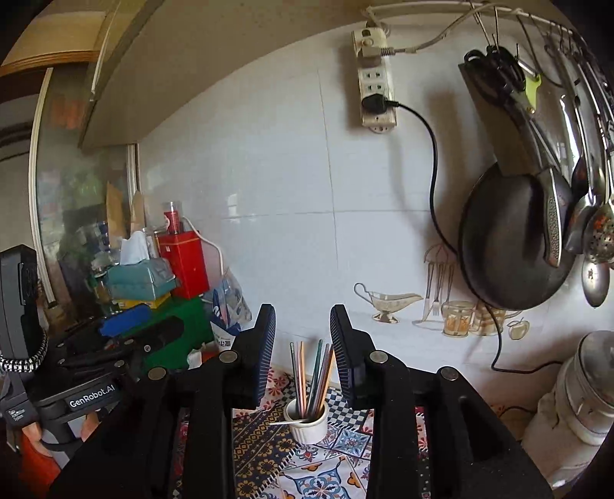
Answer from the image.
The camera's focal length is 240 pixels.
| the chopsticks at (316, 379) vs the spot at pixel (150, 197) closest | chopsticks at (316, 379) |
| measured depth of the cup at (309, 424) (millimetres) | 376 |
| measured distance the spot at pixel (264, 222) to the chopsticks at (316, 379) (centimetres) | 36.8 |
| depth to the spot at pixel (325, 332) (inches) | 20.5 |
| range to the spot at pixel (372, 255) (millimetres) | 419 |
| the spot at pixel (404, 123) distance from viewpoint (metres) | 0.323 |
